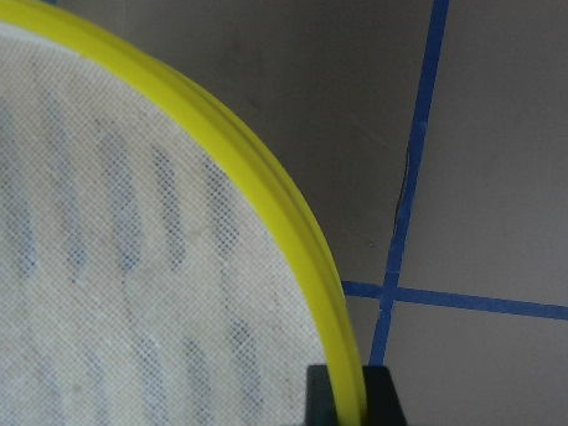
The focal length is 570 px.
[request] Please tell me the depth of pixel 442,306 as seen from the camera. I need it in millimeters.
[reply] 397 mm
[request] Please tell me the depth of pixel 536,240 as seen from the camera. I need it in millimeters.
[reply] 388 mm
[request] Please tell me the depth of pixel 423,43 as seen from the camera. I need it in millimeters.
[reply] 354 mm
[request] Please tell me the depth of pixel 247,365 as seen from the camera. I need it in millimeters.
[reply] 160 mm
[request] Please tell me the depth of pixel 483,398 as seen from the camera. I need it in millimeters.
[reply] 415 mm
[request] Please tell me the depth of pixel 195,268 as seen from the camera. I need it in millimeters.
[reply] 156 mm
